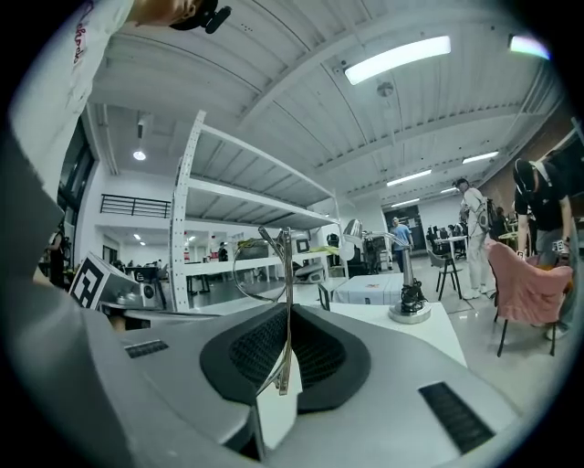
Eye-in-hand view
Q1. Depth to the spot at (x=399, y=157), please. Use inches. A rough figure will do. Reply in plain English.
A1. The spot at (x=399, y=157) lies at roughly 97 in from the camera.

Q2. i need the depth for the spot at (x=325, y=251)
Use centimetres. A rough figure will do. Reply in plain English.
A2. The estimated depth of the spot at (x=325, y=251) from the camera is 144 cm.

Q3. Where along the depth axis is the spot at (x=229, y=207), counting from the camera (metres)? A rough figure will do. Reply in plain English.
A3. In camera coordinates, the spot at (x=229, y=207) has a depth of 0.99 m.

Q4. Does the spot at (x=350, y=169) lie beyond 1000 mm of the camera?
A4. yes

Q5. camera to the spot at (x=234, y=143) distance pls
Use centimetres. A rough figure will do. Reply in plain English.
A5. The spot at (x=234, y=143) lies at roughly 82 cm from the camera.

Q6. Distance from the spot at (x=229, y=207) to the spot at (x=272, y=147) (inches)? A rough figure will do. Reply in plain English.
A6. The actual distance between the spot at (x=272, y=147) and the spot at (x=229, y=207) is close to 70 in.

